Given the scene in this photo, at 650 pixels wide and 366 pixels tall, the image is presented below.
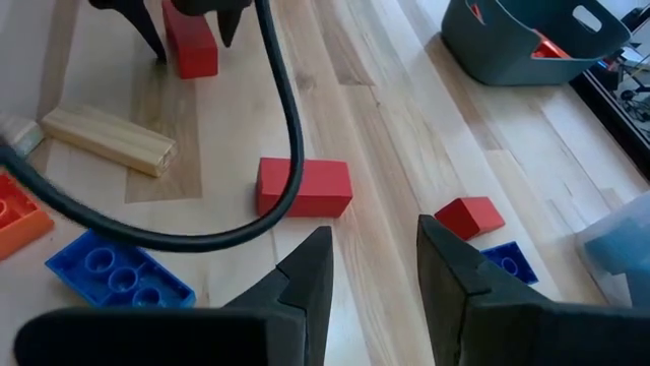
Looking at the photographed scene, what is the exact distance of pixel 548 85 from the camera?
438mm

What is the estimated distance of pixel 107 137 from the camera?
0.208m

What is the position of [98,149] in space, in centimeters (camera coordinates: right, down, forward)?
(-14.9, -2.2, 21.0)

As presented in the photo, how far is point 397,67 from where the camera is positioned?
0.364m

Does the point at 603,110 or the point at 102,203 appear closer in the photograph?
the point at 102,203

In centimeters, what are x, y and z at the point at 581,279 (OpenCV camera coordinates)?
(21.3, 8.0, 27.5)

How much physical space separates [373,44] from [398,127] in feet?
0.407

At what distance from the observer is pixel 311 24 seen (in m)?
0.362

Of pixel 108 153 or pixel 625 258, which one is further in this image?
pixel 625 258

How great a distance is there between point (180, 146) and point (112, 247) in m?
0.089

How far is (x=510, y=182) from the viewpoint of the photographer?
31.5 centimetres

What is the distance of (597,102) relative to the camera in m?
0.428

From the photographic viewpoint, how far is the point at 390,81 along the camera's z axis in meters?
0.347

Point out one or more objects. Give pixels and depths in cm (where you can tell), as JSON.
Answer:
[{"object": "cable", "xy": [291, 124]}, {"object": "teal bin", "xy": [528, 46], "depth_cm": 33.4}, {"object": "red block", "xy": [306, 188]}, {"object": "orange block", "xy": [18, 218], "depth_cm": 16.9}]

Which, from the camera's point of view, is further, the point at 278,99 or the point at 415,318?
the point at 278,99

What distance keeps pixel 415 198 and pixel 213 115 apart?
176mm

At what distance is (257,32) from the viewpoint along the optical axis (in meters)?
0.330

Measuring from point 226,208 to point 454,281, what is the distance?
18.0 cm
